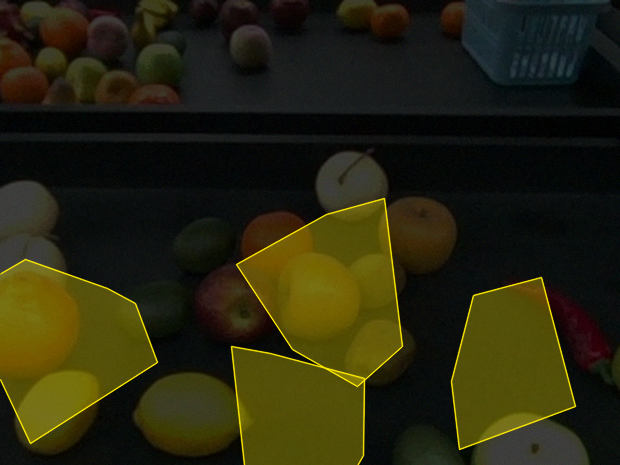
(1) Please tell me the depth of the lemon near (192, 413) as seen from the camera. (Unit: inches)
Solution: About 24.3 inches.
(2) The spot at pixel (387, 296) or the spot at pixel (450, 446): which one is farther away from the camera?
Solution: The spot at pixel (387, 296).
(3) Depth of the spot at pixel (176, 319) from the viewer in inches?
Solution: About 29.6 inches.
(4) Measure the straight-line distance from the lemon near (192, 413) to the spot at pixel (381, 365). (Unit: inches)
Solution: About 7.2 inches.
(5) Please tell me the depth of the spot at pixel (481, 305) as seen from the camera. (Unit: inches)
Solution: About 32.7 inches.
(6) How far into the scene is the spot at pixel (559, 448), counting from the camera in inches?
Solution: About 22.8 inches.
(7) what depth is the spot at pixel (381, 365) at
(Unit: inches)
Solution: About 27.7 inches.
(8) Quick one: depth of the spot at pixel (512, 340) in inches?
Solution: About 30.9 inches.
